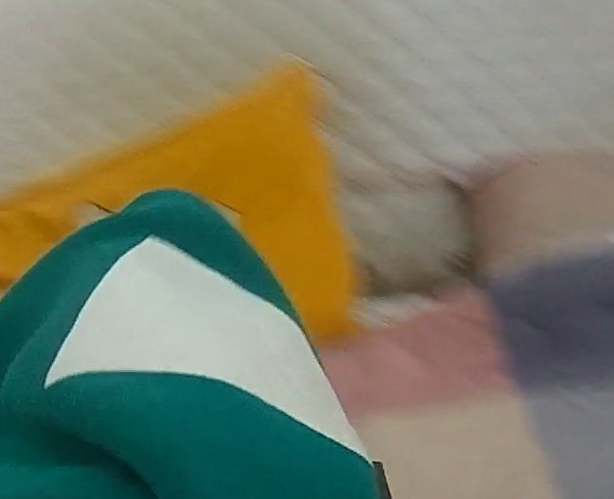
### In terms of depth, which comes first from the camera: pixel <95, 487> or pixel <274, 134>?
Should be pixel <95, 487>.

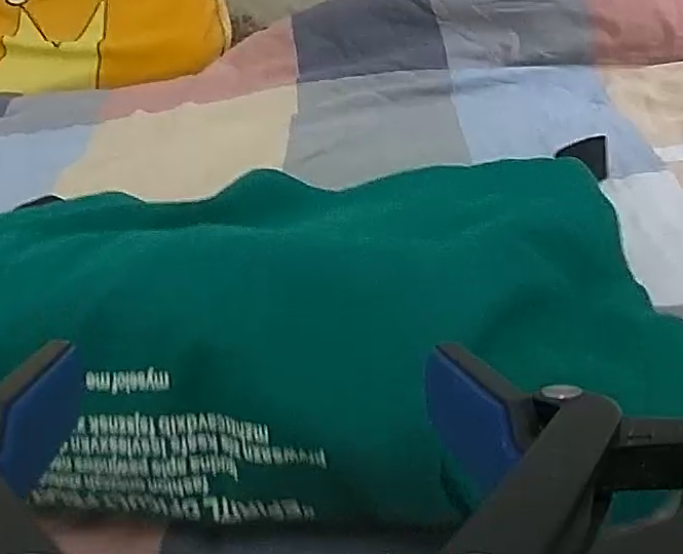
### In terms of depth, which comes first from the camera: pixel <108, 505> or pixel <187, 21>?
Should be pixel <108, 505>.

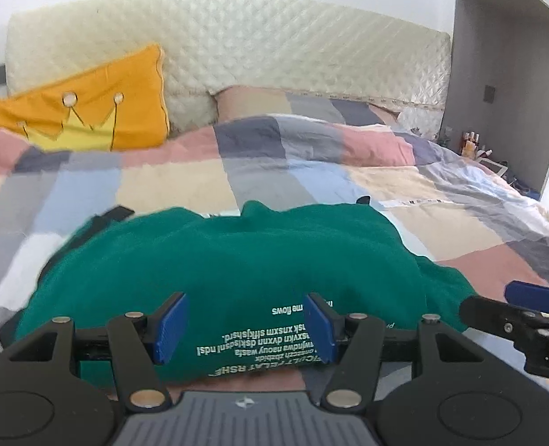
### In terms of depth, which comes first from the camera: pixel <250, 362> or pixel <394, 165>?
Should be pixel <250, 362>.

